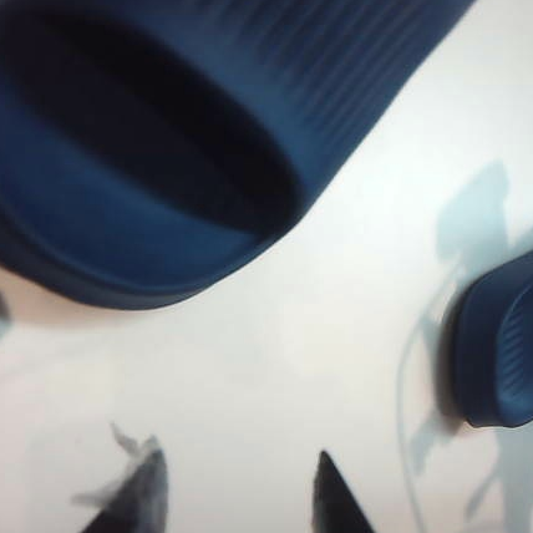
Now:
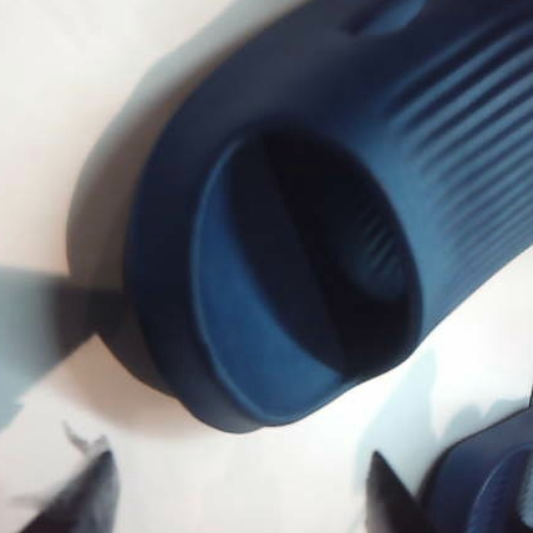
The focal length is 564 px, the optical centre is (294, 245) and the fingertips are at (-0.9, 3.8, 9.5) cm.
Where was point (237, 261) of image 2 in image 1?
[73, 151]
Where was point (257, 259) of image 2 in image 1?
[101, 146]
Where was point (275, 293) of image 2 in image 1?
[143, 173]
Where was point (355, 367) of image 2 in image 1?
[271, 225]
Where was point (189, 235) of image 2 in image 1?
out of view
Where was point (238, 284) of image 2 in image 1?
[83, 173]
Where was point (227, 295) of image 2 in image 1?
[67, 189]
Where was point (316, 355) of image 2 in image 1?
[221, 221]
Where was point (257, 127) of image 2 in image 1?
[5, 14]
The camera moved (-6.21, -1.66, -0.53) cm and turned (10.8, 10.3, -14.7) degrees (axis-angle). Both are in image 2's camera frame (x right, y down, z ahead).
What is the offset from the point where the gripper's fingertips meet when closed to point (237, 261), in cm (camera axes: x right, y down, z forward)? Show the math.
Same point in image 1: (73, 151)
Lens distortion: small
With the camera's turn undone = (73, 151) rotated by (-10.8, -10.3, 14.7) degrees = (-26, 184)
Shift in x = -26 − 237 = -263 px
Pixels from centre = -26 − 294 = -320 px
Depth = (focal length × move right − pixels from centre × move ahead) ÷ shift = (564 × (-6.21) − (-320) × (-0.53)) ÷ (-263) = (-3502.44 − 169.6) ÷ (-263) = -3672.04 ÷ (-263) = 14.0 cm
Right of the camera = (x − centre x) × depth ÷ focal length = (237 − 294) × 14.0 ÷ 564 = -1.4 cm
Down from the camera = (y − centre y) × depth ÷ focal length = (261 − 245) × 14.0 ÷ 564 = 0.4 cm
Offset = (right, down, depth) − fingertips = (-1.4, 0.4, 14.0) − (-0.9, 3.8, 9.5) = (-0.5, -3.4, 4.5) cm
Between the fingers? no
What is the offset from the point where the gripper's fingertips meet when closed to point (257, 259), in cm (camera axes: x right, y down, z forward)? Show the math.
Same point in image 1: (101, 146)
Lens distortion: small
With the camera's turn undone = (101, 146) rotated by (-10.8, -10.3, 14.7) degrees = (7, 188)
Shift in x = 7 − 257 = -250 px
Pixels from centre = 7 − 294 = -287 px
Depth = (focal length × move right − pixels from centre × move ahead) ÷ shift = (564 × (-6.21) − (-287) × (-0.53)) ÷ (-250) = (-3502.44 − 152.11) ÷ (-250) = -3654.55 ÷ (-250) = 14.6 cm
Right of the camera = (x − centre x) × depth ÷ focal length = (257 − 294) × 14.6 ÷ 564 = -1.0 cm
Down from the camera = (y − centre y) × depth ÷ focal length = (259 − 245) × 14.6 ÷ 564 = 0.4 cm
Offset = (right, down, depth) − fingertips = (-1.0, 0.4, 14.6) − (-0.9, 3.8, 9.5) = (-0.1, -3.4, 5.1) cm
Between the fingers? no
